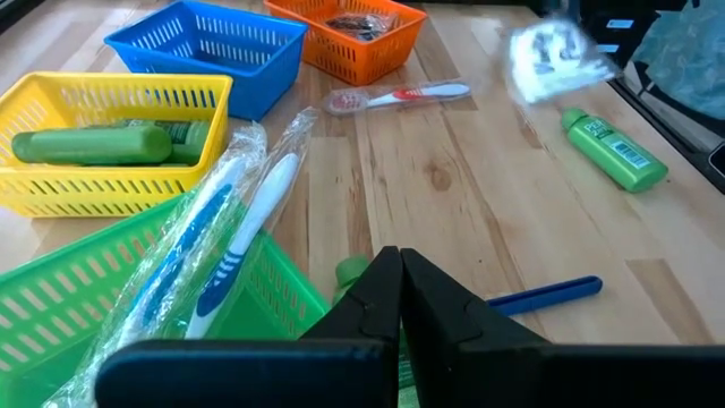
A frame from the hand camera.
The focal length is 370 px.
- Can you work out the 3D position of the green bottle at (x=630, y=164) relative to the camera? Please use x right, y up, z backward and give the numbers in cm.
= (21.5, 3.4, -29.5)
